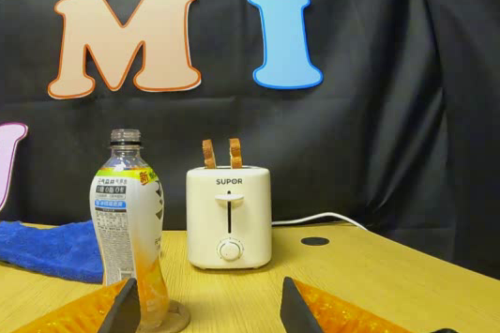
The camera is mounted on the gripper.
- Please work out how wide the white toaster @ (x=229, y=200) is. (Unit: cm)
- approx. 11.9 centimetres
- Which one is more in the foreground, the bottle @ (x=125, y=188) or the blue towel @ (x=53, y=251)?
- the bottle
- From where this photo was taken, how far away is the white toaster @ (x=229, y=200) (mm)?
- approx. 394 millimetres
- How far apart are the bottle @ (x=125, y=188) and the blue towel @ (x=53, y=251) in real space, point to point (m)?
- approx. 0.288 metres
